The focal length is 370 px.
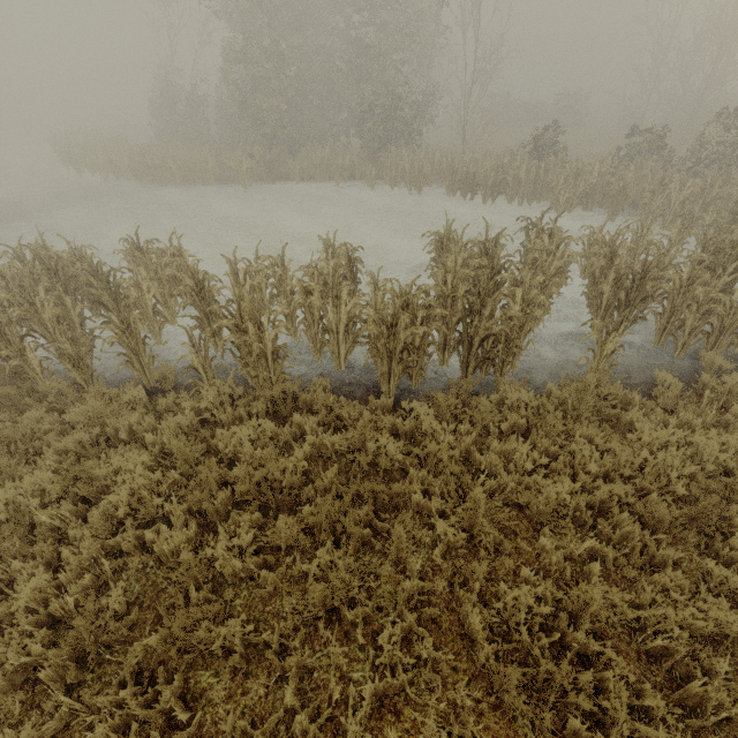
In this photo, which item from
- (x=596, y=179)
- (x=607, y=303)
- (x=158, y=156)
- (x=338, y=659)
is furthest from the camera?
(x=158, y=156)

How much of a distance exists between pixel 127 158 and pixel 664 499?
99.7ft

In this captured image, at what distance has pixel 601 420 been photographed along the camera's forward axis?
5.80 meters

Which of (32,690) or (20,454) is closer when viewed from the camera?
(32,690)

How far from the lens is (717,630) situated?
331 cm

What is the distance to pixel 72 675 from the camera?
10.8 feet

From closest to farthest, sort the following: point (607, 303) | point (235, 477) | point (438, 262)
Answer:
point (235, 477) < point (607, 303) < point (438, 262)

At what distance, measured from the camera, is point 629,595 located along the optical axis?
348cm

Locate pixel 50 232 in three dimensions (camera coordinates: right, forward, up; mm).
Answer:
(-13231, 15312, 5670)

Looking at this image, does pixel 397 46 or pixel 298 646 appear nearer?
pixel 298 646

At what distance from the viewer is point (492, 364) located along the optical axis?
6.54 meters

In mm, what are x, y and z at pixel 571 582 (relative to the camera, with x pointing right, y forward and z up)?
(2000, 3646, -2114)

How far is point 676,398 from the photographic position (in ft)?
20.4

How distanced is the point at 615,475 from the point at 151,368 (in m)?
7.44

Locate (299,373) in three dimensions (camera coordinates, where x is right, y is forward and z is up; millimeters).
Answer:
(-1352, 7148, -78)

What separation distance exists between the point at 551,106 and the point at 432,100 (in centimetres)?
2062

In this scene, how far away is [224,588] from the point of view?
4020 millimetres

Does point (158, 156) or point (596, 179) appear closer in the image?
point (596, 179)

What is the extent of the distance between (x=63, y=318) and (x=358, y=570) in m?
7.35

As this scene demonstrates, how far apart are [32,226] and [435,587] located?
69.7 ft

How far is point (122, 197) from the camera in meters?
20.0
